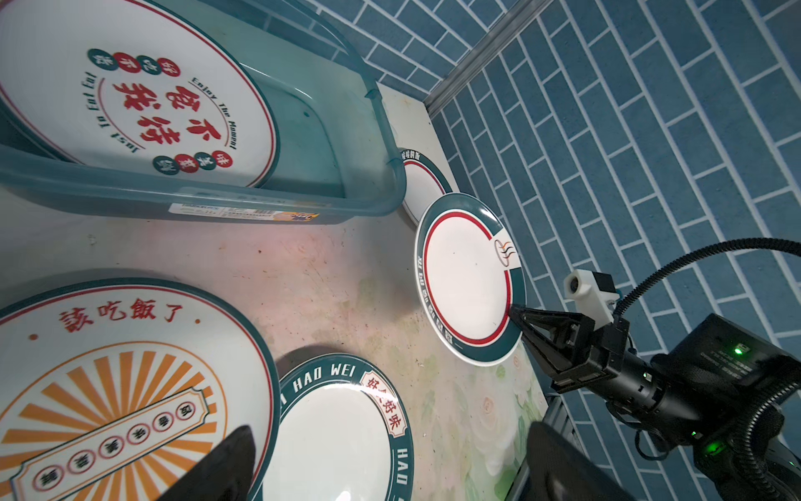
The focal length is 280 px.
- If the photo were rotated 180 degrees, which side would the white plate seen at 126,92 end up on, left or right?
= right
- If this picture were projected onto a translucent screen, which side would the white plate seen at 126,92 be on for someone watching from behind it: right or left?
= right
